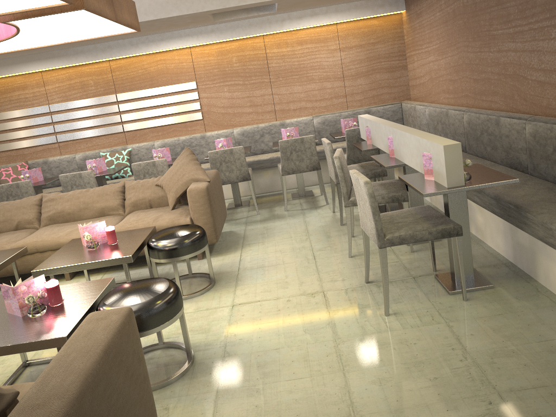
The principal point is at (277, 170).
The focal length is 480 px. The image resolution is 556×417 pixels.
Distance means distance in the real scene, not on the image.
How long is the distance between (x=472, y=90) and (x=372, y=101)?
2.07 m

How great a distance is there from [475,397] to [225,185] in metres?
4.51

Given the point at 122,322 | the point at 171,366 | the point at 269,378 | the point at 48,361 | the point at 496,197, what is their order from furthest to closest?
the point at 496,197 → the point at 48,361 → the point at 171,366 → the point at 269,378 → the point at 122,322

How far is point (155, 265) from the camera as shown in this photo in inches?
135

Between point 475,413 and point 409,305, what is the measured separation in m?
0.90

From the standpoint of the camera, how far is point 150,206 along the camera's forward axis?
14.4ft

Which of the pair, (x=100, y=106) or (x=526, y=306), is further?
(x=100, y=106)

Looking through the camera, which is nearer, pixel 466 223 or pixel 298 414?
pixel 298 414

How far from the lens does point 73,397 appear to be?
49.8 inches

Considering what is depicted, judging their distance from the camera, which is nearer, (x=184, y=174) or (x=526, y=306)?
(x=526, y=306)

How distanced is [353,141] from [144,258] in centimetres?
238

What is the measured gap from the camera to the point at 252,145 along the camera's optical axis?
6318 millimetres

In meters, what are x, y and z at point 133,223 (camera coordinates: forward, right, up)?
(3.98, -1.20, -0.44)

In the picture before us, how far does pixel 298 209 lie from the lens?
5.11 metres

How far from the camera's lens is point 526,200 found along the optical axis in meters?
2.76

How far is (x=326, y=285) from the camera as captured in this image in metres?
3.14

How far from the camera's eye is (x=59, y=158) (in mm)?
6313

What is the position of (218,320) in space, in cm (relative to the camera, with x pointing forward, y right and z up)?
(291, -36, -91)

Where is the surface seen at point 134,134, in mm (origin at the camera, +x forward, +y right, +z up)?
(6442, -1927, 488)

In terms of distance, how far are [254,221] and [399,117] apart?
260cm

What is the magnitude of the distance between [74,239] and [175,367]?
1691mm

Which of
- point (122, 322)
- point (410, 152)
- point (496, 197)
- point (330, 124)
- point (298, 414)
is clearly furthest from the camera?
point (330, 124)

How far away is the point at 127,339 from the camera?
166 centimetres
